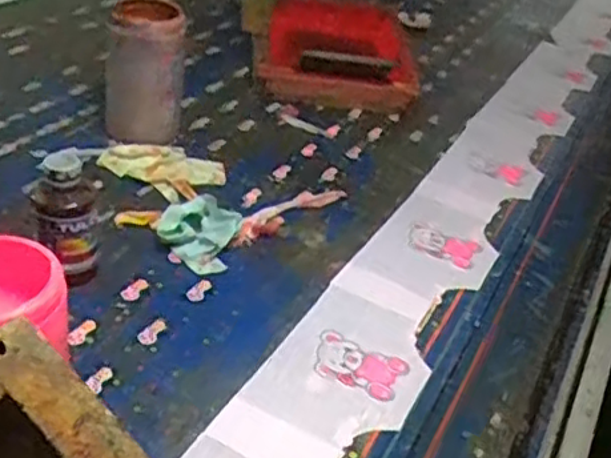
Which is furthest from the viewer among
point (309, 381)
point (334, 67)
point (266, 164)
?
point (334, 67)

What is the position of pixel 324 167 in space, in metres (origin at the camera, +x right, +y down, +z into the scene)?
(0.026, -0.085, 1.045)

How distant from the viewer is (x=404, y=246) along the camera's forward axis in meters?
0.903

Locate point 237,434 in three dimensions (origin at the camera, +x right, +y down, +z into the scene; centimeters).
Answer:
(-5.6, 17.0, 63.0)

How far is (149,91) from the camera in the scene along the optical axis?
3.216 ft

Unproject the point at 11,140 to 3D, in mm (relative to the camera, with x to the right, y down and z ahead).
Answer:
(-387, -117, 1006)

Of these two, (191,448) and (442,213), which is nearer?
(191,448)

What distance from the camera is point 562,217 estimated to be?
1.071m

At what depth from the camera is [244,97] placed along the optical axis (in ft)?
3.865

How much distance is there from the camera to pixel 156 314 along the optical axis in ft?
2.428

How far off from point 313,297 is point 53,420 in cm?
54.2

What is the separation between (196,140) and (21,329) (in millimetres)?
775

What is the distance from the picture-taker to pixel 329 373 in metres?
0.711

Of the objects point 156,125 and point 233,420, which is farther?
point 156,125

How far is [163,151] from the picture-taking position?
3.164ft

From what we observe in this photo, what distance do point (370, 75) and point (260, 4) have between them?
0.210 m

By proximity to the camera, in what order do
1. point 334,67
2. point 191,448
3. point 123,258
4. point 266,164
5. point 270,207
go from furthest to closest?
point 334,67 > point 266,164 > point 270,207 > point 123,258 > point 191,448

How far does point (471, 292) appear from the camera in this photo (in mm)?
847

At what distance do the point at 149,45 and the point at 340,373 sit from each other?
0.482 metres

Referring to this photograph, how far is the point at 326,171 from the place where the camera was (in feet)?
3.399

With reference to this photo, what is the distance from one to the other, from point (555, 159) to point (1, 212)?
0.781 metres

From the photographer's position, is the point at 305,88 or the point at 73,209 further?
the point at 305,88

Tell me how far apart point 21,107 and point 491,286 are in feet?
2.225
